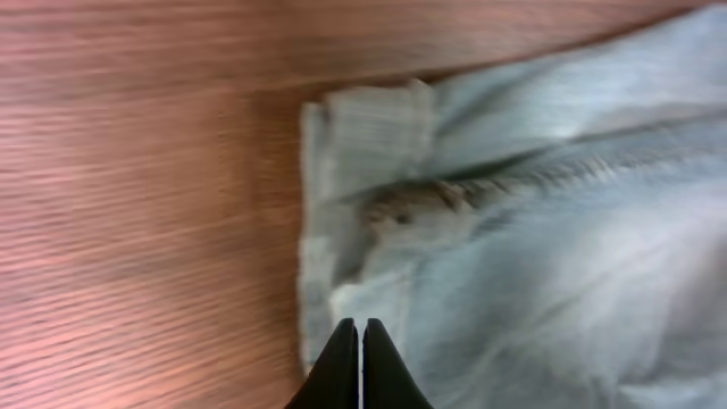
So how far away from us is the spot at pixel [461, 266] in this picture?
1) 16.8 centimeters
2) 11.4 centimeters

1)

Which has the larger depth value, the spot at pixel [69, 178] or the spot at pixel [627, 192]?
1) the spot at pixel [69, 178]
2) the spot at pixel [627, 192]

2)

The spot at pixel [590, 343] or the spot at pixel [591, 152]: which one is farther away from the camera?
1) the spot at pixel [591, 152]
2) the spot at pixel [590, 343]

2)

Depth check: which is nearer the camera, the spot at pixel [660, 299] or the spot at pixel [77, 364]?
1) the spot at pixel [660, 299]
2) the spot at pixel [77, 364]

2)

